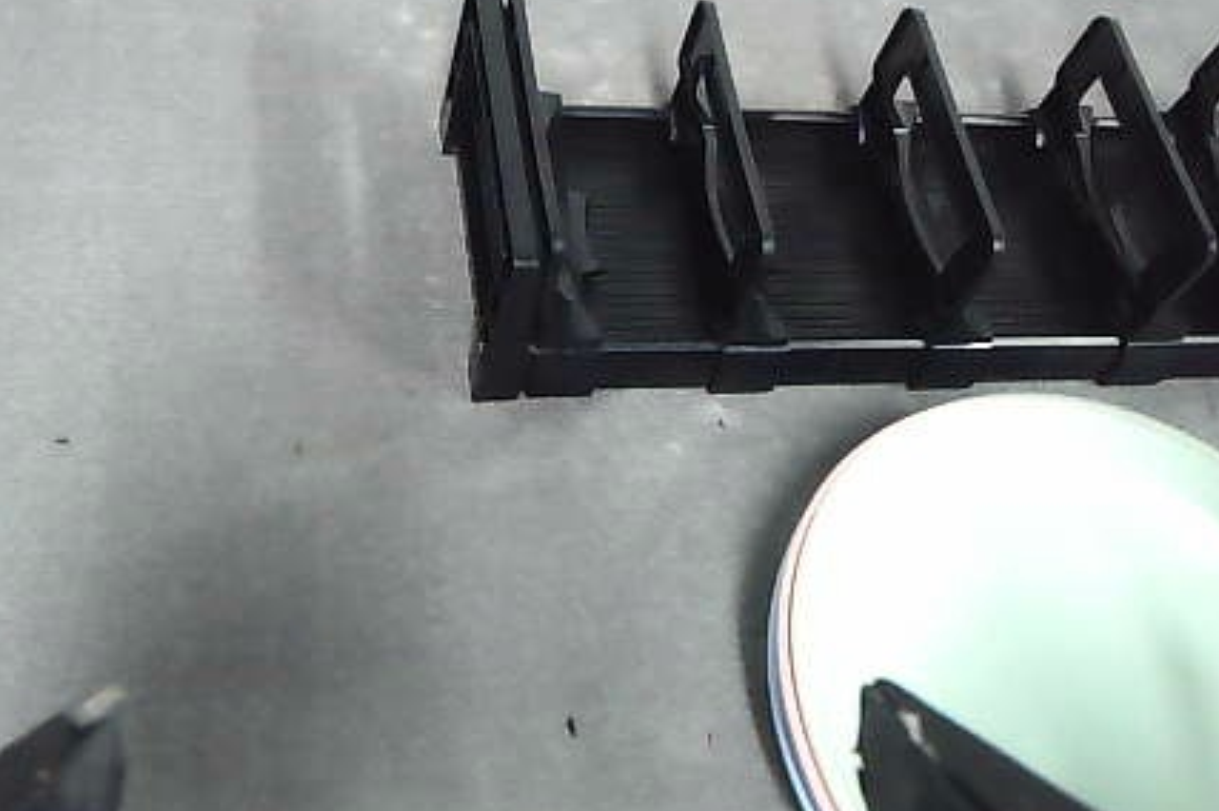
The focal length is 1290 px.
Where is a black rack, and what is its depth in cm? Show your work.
Pixel: (715, 244)
Edge pixels: (912, 9), (912, 384)
Span in the image = 384 − 9 = 375 px
Actual span ≈ 12.9 cm
Distance = focal length × actual span ÷ span in the image = 1290 × 12.9 ÷ 375 = 44.4 cm
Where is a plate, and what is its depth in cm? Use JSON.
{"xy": [1051, 563], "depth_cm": 43.3}
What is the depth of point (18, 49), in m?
0.47
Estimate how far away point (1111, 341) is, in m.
0.46
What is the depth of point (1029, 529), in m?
0.43
